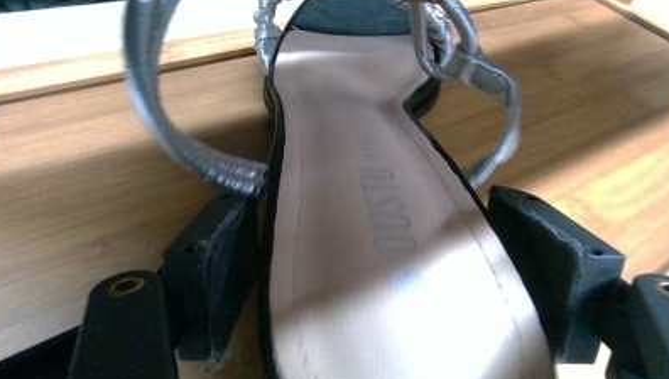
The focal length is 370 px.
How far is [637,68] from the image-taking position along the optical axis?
0.239 metres

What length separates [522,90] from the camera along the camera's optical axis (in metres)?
0.211

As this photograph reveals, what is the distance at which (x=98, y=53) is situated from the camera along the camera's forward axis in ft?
0.618

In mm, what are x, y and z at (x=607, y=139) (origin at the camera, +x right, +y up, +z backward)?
(146, 27, -192)

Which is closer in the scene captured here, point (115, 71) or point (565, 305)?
point (565, 305)

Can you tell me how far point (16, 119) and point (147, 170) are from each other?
0.066 meters

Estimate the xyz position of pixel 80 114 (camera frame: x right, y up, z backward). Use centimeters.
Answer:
(-11.5, 3.4, -16.6)

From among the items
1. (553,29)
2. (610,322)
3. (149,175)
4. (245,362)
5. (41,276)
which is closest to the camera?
(610,322)

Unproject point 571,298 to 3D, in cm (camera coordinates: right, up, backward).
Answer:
(4.5, -2.1, -6.9)

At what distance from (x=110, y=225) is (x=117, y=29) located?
0.462 ft

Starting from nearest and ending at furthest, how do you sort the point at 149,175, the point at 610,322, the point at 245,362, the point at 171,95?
the point at 610,322
the point at 245,362
the point at 149,175
the point at 171,95

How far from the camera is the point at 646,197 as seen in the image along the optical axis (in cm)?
17.0

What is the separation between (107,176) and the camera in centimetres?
14.8

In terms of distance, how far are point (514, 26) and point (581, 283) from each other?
0.804 ft

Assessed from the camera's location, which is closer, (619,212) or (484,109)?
(619,212)

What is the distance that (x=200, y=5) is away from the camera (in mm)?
239

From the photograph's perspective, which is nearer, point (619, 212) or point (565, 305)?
point (565, 305)

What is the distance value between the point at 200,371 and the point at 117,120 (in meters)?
0.124

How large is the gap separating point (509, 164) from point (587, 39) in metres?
0.158

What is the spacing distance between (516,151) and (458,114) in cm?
3.5

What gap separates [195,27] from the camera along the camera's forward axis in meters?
0.222

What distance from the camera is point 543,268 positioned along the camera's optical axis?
76 millimetres

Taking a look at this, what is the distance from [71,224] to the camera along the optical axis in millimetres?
134
